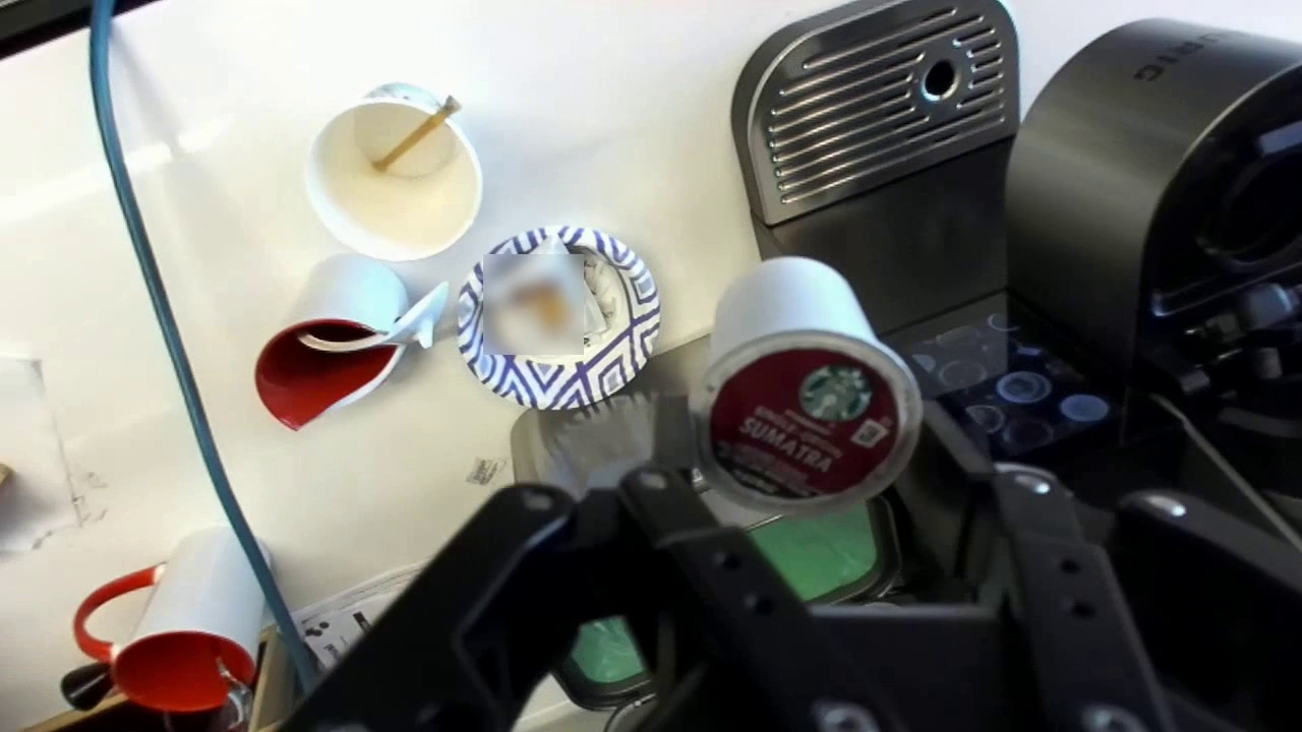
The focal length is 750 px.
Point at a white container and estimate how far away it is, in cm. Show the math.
Pixel: (807, 403)
Opposite edges: (707, 362), (920, 422)
Size in the image = √((920 - 707)² + (422 - 362)²) = 221 px
True size ≈ 4.6 cm
Depth = focal length × true size / size in the image = 750 × 4.6 / 221 = 15.6 cm
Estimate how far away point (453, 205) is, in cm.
42.2
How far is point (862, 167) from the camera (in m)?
0.533
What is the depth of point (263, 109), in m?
0.462
